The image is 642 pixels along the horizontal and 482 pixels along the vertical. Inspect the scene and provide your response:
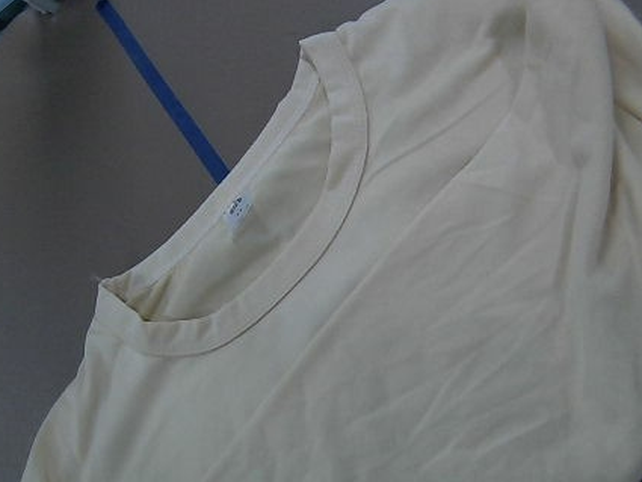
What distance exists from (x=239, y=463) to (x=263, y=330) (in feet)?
0.21

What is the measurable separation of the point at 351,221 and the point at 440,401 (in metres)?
0.10

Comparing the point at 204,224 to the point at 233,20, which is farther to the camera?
the point at 233,20

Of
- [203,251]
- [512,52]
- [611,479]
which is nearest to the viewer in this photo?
[611,479]

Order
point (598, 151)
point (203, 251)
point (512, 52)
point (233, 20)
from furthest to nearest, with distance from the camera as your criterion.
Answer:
point (233, 20) → point (203, 251) → point (512, 52) → point (598, 151)

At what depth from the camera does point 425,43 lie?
13.09 inches

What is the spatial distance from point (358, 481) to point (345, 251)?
0.10 m

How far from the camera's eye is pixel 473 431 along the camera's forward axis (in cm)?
27.8

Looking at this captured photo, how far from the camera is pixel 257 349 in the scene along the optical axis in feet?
1.11

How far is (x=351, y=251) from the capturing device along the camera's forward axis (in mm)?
328

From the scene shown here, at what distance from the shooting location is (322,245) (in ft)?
1.10

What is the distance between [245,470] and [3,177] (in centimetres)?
27.7

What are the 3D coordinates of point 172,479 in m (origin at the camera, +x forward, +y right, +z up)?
(0.345, -0.074, -0.120)

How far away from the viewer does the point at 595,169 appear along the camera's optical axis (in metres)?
0.27

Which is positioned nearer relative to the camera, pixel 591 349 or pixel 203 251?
pixel 591 349

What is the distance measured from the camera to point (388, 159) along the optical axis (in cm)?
33.0

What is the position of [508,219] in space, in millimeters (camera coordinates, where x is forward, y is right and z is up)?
(292, 78, 9)

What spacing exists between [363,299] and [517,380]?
7.8 cm

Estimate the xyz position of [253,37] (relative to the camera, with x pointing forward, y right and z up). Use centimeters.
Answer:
(39.5, -3.8, 11.3)

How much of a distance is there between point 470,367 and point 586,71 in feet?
0.41

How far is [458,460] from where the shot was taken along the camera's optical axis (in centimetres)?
27.7

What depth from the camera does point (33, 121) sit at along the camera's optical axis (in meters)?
0.47

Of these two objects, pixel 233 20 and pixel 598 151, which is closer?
pixel 598 151
